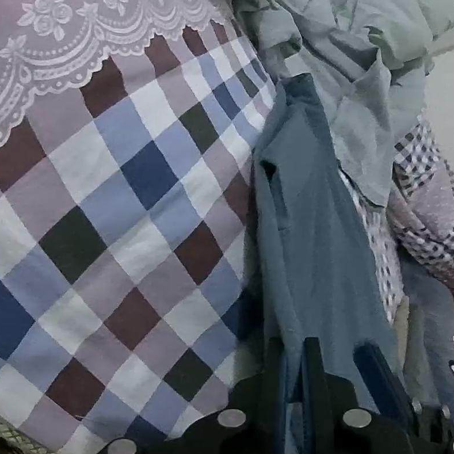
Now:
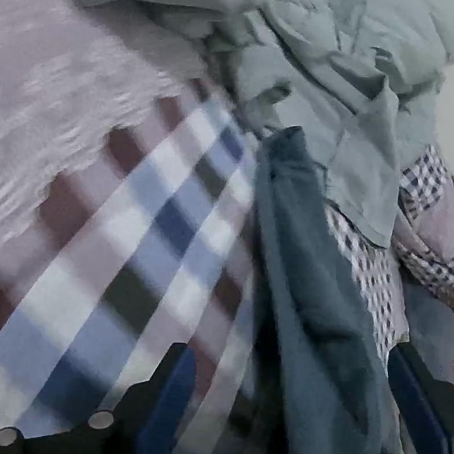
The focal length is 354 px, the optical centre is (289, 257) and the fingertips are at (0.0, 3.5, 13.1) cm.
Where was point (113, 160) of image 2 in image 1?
[186, 45]
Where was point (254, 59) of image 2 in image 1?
[273, 18]
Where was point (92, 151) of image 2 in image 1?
[177, 33]
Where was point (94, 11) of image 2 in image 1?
out of view
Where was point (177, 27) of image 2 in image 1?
out of view
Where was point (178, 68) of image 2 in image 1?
[222, 9]
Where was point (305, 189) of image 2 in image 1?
[315, 117]
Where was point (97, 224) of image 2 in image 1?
[180, 73]
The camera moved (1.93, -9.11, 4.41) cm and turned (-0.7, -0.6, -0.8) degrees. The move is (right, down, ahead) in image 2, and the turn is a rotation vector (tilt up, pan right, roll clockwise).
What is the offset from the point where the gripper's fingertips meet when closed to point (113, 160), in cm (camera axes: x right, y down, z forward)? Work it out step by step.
Same point in image 1: (186, 45)
Lens distortion: too large to triangulate
Depth by eye ~ 13.8 cm
Right of the camera ~ -7.7 cm
Down from the camera ~ -4.2 cm
From the fingertips = (right, down, depth) - fingertips = (-7.7, -4.2, 13.8) - (0.0, 3.5, 13.1) = (-7.7, -7.7, 0.7) cm
Between the fingers? no
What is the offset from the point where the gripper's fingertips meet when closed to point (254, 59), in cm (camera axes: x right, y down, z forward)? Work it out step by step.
Same point in image 1: (273, 18)
Lens distortion: too large to triangulate
Depth by eye ~ 27.7 cm
Right of the camera ~ -3.1 cm
Down from the camera ~ -17.5 cm
From the fingertips = (right, down, depth) - fingertips = (-3.1, -17.5, 27.7) - (0.0, 3.5, 13.1) = (-3.1, -21.0, 14.6) cm
Between the fingers? no
